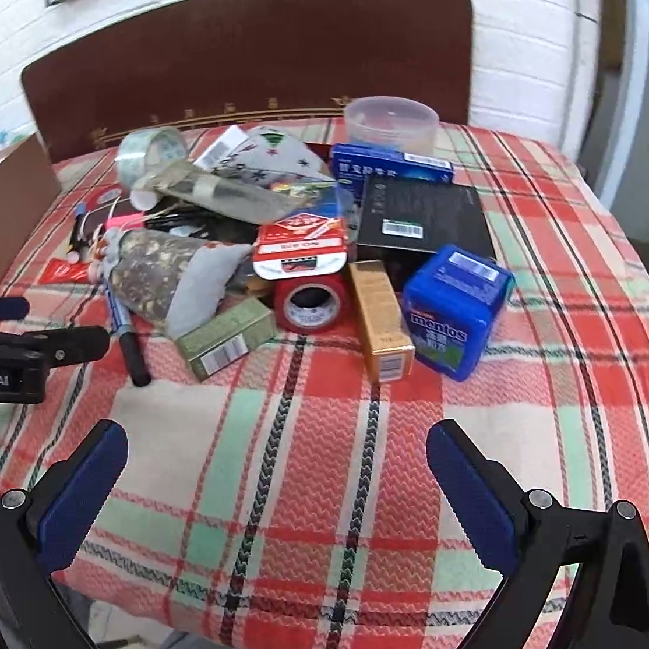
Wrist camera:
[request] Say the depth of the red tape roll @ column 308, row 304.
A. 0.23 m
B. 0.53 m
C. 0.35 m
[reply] A. 0.23 m
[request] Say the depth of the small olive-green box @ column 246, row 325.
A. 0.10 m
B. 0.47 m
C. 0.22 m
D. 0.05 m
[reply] C. 0.22 m
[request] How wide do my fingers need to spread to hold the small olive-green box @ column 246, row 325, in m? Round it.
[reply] 0.03 m
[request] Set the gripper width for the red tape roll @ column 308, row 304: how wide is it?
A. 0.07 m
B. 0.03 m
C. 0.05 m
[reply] C. 0.05 m
